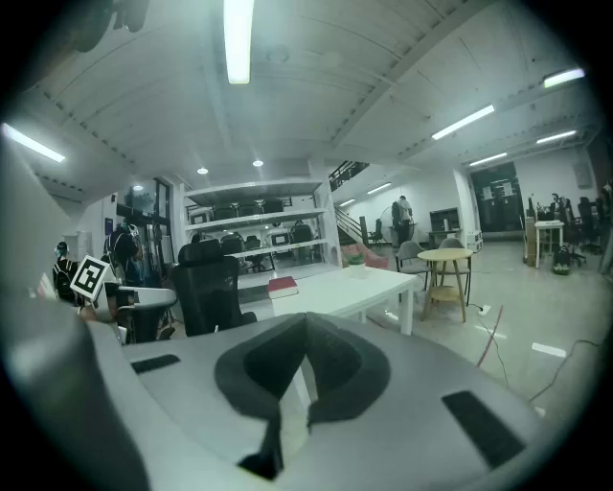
Kindly provide the distance between the plant at x=356, y=262 and the surface at x=331, y=129. In m, please.
Answer: 2.4 meters.
I want to know how far the surface at x=203, y=214 is from the camera. In m, please.
Answer: 1.6 meters.
Find the depth of the surface at x=181, y=270. In m, please.
Answer: 0.8 meters.
The plant at x=356, y=262: more than 1.6 meters from the lens or not?
Answer: No.
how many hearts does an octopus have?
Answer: three
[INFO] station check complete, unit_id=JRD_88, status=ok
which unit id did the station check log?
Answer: The logged unit id is JRD_88.
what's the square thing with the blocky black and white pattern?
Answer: a fiducial marker
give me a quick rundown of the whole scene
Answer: It's a wide fisheye view of a bright, open office or lab with strip lights on a white ceiling. A white desk and open shelving sit in the middle, with a glossy floor stretching off to the right. Part of a grey gripper fills the foreground.
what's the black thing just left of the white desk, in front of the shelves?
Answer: It's a high-backed office chair.
